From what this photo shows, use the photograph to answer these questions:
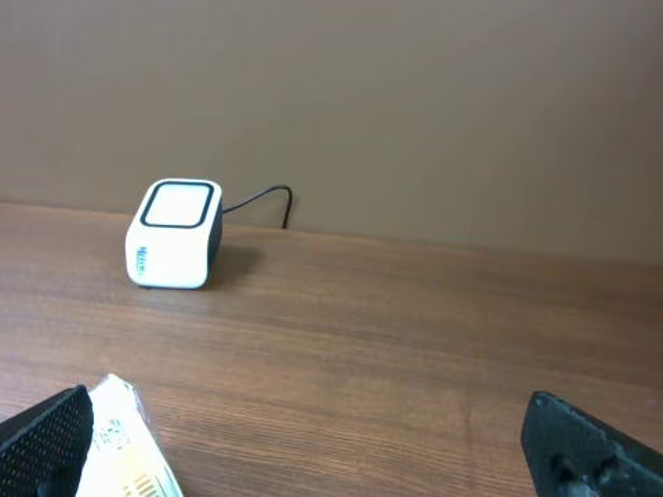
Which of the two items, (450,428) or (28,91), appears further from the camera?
(28,91)

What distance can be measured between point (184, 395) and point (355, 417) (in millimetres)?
133

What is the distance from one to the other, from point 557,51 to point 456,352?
36.1 cm

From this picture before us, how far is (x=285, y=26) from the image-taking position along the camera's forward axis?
53.2 centimetres

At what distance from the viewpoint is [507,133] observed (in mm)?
559

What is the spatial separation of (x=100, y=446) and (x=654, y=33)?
0.63 metres

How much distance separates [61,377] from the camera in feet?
1.15

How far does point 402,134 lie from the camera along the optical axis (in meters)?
0.57

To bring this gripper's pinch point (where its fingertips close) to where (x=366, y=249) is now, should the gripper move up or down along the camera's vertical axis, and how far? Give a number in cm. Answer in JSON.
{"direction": "up", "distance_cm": 3.4}

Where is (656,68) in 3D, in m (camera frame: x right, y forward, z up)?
(0.362, 0.514, 0.201)

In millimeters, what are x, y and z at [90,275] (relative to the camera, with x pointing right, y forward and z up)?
(-276, 497, -31)

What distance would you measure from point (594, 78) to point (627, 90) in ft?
0.13

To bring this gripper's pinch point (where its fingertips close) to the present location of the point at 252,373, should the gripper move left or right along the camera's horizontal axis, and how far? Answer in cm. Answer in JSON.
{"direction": "left", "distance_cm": 6.1}

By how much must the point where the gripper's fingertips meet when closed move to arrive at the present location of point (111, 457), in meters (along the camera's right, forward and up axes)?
(-0.095, 0.102, -0.061)

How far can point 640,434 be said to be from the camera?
1.126ft

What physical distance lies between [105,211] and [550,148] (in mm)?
624

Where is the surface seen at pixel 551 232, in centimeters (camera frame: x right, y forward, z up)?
(29.2, 60.9, 2.1)

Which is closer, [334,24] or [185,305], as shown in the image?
[185,305]

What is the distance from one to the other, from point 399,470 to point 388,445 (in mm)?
20

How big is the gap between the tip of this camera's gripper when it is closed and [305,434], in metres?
0.24

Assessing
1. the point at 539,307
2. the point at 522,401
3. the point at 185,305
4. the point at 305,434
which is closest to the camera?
the point at 305,434

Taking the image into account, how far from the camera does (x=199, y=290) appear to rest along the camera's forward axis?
1.578ft

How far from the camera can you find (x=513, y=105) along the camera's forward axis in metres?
0.55

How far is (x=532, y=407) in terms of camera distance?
9.4 centimetres

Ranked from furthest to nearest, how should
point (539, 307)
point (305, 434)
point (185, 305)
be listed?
point (539, 307) → point (185, 305) → point (305, 434)

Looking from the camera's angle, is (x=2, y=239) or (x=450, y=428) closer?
(x=450, y=428)

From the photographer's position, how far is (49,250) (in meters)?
0.54
